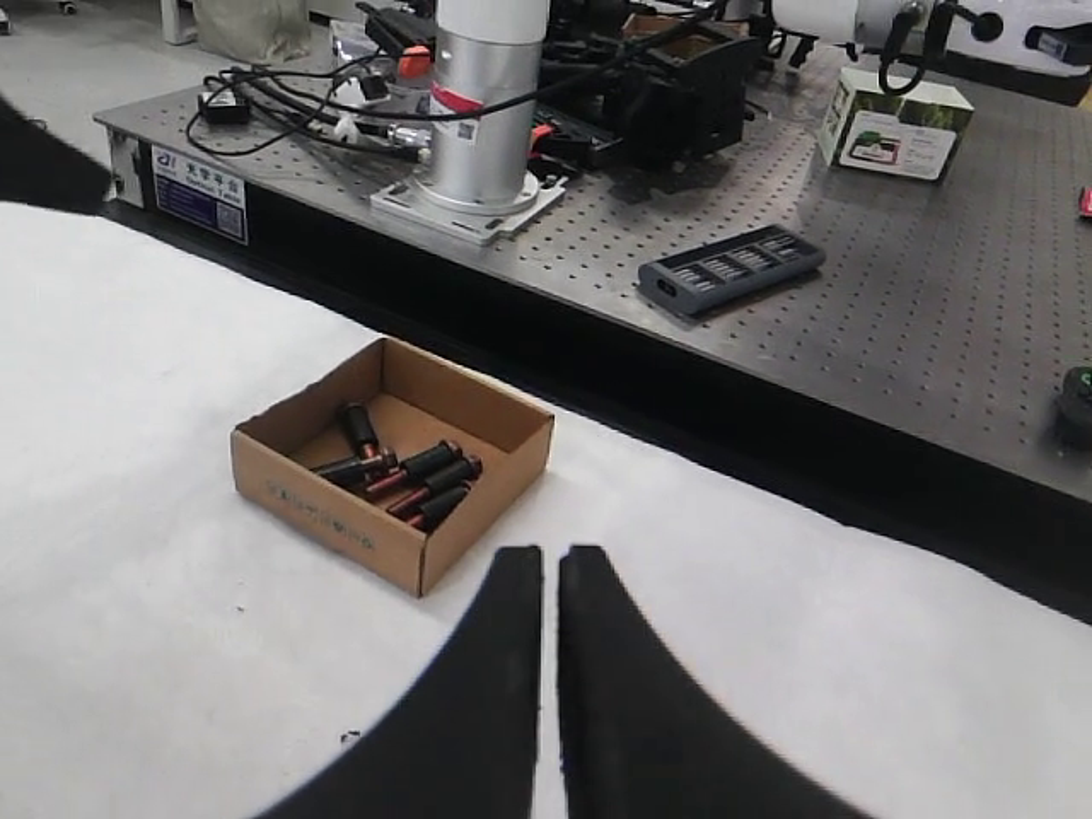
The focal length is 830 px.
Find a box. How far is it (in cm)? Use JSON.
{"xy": [326, 502], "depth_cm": 49.5}
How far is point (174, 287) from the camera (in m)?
0.719
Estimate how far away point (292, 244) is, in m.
0.805
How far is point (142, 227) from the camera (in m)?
0.840
